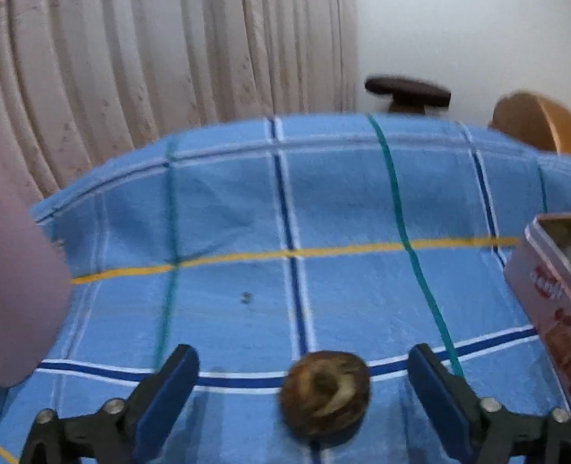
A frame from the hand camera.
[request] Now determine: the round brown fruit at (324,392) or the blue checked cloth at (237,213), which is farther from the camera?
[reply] the blue checked cloth
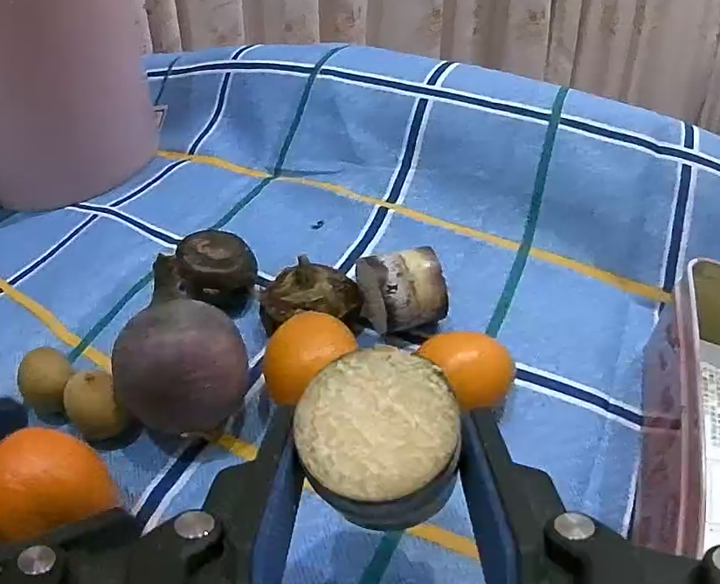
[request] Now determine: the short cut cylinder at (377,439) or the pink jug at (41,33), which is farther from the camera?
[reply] the pink jug
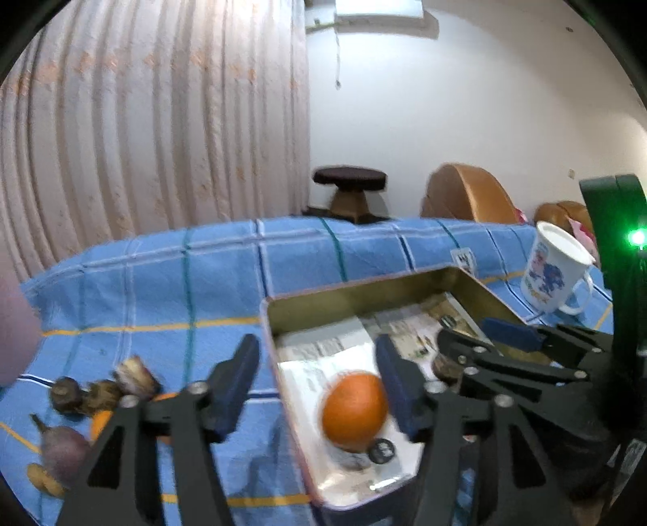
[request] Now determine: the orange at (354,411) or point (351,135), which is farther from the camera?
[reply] point (351,135)
